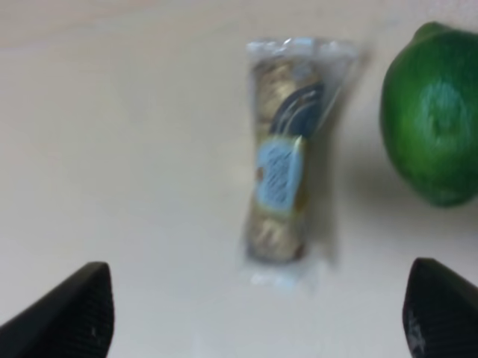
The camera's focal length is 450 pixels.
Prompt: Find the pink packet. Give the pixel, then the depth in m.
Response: not in frame

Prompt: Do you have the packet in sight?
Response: yes

